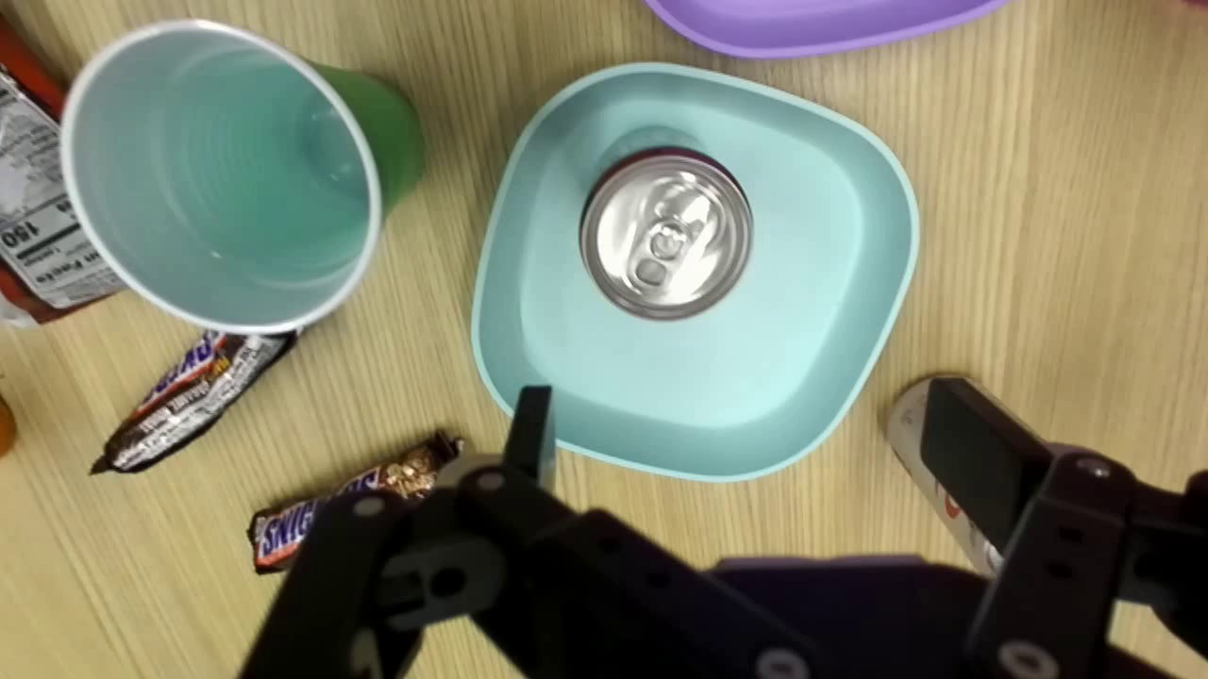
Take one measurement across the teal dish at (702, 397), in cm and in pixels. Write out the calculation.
Real size ~ 18.6 cm
Edge pixels: (491, 215), (888, 334)
Apparent size = sqrt((888 - 491)**2 + (334 - 215)**2) = 414 px
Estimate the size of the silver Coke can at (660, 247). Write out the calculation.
Real size ~ 5.8 cm
Edge pixels: (635, 314), (699, 144)
Apparent size = sqrt((699 - 635)**2 + (314 - 144)**2) = 182 px
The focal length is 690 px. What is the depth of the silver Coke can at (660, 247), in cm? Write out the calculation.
Distance = focal length * real size / apparent size = 690 * 5.8 / 182 = 22.0 cm
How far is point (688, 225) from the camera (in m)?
0.217
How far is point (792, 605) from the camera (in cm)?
8.5
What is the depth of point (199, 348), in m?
0.340
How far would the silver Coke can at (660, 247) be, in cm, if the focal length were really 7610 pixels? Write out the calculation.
Distance = focal length * real size / apparent size = 7610 * 5.8 / 182 = 242.5 cm
